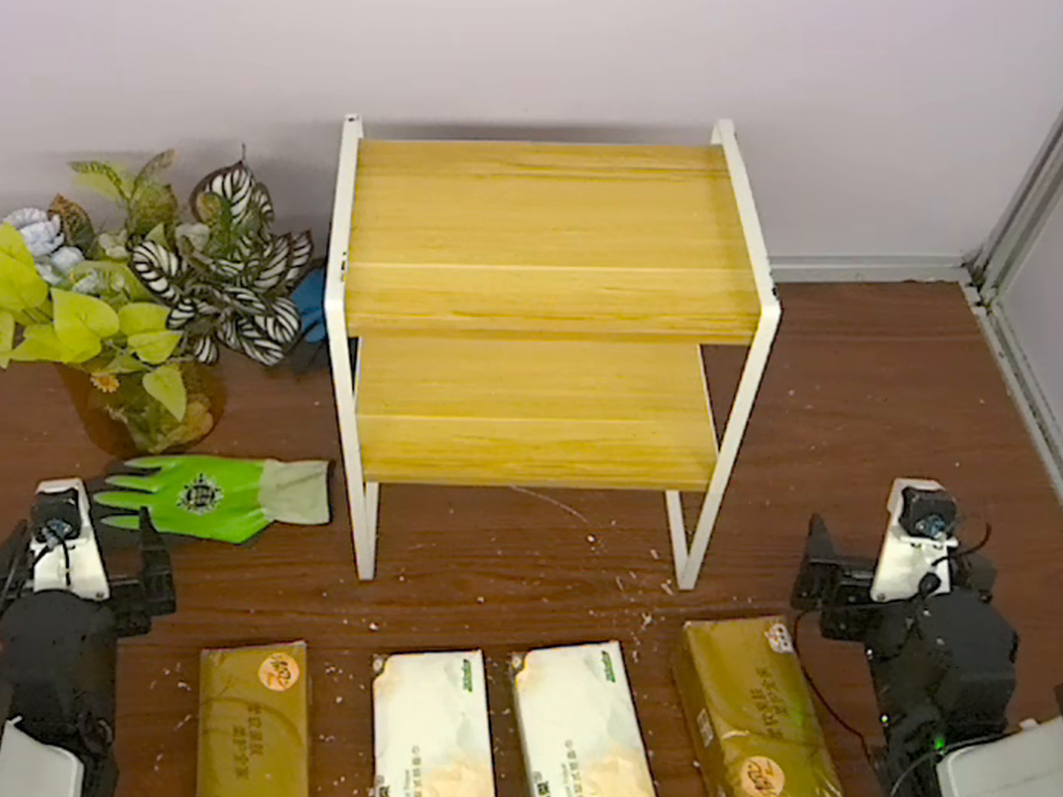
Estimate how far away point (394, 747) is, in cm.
84.3
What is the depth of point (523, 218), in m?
0.842
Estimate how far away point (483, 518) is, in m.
1.041
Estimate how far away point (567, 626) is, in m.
0.968
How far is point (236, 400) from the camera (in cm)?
113.7
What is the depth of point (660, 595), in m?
0.984
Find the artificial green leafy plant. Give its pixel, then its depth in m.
(134, 270), 0.845 m
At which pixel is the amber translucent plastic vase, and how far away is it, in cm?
(127, 406), 102.9 cm
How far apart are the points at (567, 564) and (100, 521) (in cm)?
42.7
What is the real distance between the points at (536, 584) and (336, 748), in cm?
22.8
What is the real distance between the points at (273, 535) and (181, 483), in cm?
10.4
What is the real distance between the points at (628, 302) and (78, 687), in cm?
44.5
